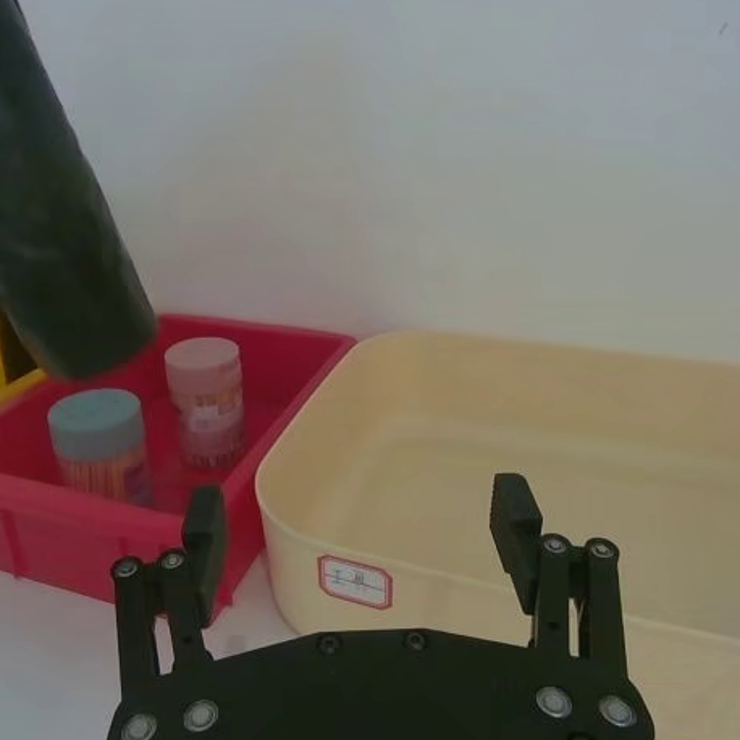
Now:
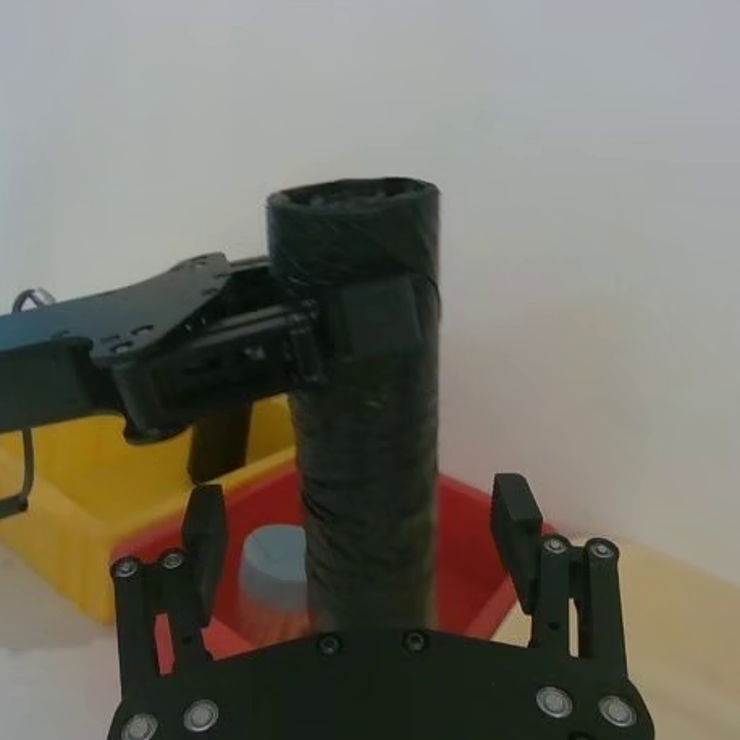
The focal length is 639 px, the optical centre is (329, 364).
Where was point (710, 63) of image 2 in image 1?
out of view
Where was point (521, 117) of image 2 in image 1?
out of view
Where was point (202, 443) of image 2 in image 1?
[12, 357]
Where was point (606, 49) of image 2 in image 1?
out of view
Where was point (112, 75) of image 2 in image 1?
out of view
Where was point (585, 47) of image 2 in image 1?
out of view
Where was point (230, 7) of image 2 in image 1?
out of view
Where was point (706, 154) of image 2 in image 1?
out of view
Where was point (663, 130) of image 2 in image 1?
out of view
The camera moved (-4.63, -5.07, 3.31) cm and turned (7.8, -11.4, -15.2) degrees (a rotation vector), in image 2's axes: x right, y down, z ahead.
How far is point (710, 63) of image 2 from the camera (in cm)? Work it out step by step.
Same point in image 1: out of view, so can't triangulate
Depth by eye ~ 34.7 cm
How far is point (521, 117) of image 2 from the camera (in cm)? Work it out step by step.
Same point in image 1: out of view, so can't triangulate
Depth by eye ~ 41.2 cm
